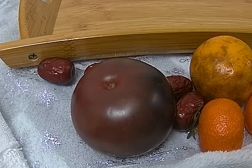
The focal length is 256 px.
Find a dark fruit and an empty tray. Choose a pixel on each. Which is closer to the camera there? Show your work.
Dark fruit: at (123, 106), depth ≈ 13.8 cm
Empty tray: at (168, 2), depth ≈ 26.3 cm
Depths: 13.8 < 26.3
Closer: dark fruit
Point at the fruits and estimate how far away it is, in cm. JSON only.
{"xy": [219, 93], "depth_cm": 16.2}
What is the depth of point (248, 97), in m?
0.163
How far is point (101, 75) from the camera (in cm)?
14.9
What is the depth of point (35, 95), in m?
0.193
